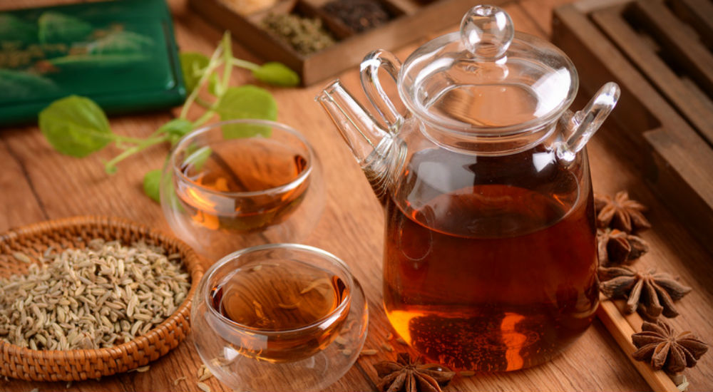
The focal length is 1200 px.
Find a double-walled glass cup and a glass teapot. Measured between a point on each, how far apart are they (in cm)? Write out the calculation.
Double-walled glass cup: at (242, 187), depth ~ 52.1 cm
Glass teapot: at (482, 194), depth ~ 41.9 cm
Gap across the image ~ 9.4 cm
Depth gap = 52.1 - 41.9 = 10.2 cm
Total distance = sqrt(gap across the image**2 + depth gap**2) = sqrt(9.4**2 + 10.2**2) = 13.9 cm
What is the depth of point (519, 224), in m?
0.420
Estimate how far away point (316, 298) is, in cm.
45.9
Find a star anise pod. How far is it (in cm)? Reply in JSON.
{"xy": [642, 290], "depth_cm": 47.7}
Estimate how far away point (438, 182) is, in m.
0.422
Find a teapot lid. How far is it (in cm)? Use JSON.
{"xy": [487, 78], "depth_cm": 41.8}
